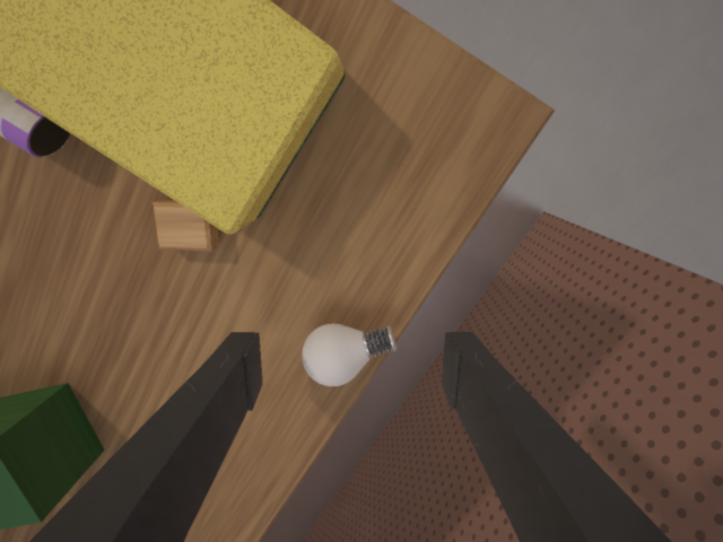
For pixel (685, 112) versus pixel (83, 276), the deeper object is pixel (685, 112).
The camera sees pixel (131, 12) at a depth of 5 inches.
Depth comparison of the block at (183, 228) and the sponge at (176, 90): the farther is the block.
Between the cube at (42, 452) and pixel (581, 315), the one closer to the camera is the cube at (42, 452).
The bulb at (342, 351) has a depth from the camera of 6 inches.
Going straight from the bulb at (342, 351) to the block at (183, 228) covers 3 inches.
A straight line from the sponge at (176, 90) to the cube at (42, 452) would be 7 inches long.
